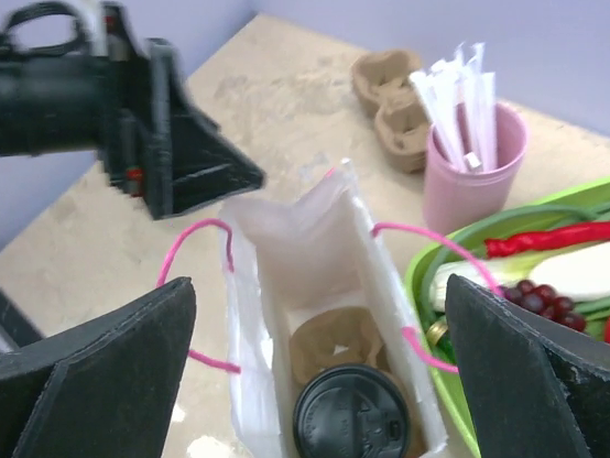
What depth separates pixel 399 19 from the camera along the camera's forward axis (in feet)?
2.292

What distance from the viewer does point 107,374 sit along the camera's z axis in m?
0.090

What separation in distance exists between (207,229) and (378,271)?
406 mm

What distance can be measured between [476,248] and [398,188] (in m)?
0.178

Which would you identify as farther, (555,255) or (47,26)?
(47,26)

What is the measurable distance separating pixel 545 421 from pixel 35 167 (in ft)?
2.742

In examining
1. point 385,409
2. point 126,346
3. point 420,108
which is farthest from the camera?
point 420,108

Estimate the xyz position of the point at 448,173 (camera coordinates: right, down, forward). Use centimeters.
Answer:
(15.4, -6.0, 45.9)

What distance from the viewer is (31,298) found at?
665mm

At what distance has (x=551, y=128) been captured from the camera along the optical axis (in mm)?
634

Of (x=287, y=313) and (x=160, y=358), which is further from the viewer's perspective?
(x=287, y=313)

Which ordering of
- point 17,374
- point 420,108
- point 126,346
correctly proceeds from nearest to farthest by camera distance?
point 17,374 < point 126,346 < point 420,108

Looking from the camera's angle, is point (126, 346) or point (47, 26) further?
point (47, 26)

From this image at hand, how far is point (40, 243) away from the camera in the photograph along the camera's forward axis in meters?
0.717

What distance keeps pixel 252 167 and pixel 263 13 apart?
0.736m

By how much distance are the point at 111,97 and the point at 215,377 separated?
0.401 meters

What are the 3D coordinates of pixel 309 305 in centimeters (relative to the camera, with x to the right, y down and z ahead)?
(0.7, 9.8, 55.7)

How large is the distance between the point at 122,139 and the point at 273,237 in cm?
15.8

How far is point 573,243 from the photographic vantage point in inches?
18.55

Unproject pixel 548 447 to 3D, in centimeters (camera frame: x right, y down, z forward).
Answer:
(4.6, 4.1, 7.9)

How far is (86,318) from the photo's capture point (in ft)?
2.064

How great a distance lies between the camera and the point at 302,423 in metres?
0.318

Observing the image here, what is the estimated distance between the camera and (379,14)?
72.0 centimetres
